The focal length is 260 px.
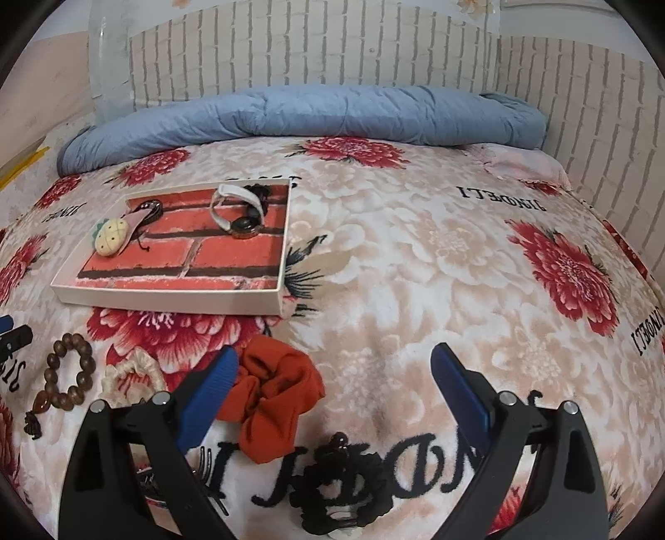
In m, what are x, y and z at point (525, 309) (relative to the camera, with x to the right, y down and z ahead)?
(0.226, 0.044, 0.238)

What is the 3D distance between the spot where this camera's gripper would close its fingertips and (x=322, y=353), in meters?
0.085

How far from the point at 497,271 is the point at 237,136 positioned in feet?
2.493

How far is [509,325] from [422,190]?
0.298 meters

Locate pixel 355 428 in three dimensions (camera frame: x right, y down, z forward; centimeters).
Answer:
(1.6, 11.2, 16.0)

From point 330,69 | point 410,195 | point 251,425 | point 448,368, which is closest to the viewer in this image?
point 448,368

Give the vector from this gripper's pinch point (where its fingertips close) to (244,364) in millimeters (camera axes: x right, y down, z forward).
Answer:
(-62, 27, 31)

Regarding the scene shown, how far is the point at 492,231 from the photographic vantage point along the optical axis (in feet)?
1.170

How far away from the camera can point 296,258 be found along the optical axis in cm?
29.5

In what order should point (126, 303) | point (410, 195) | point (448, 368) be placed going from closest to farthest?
point (448, 368) < point (126, 303) < point (410, 195)

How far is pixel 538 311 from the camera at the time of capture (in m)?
0.236

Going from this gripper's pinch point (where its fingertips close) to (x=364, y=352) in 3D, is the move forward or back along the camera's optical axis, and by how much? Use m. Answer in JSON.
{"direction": "forward", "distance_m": 0.078}

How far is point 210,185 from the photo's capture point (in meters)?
0.369

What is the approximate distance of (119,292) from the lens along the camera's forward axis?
18.9 centimetres

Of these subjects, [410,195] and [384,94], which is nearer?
[410,195]

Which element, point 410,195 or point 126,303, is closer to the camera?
point 126,303

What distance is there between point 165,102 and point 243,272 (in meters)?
1.240

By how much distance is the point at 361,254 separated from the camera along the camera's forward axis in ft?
0.968

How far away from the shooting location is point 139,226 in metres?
0.324

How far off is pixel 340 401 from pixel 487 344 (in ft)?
0.491

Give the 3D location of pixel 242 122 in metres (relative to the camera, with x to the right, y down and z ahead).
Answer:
(-0.270, -0.447, 0.636)

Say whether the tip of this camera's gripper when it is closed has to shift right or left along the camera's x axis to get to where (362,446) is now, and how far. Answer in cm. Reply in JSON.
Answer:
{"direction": "right", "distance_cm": 1.9}

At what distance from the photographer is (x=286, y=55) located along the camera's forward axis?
79.2cm

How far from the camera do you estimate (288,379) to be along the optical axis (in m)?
0.144

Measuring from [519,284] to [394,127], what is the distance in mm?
596

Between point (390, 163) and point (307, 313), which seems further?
point (390, 163)

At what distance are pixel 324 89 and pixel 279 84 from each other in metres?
0.357
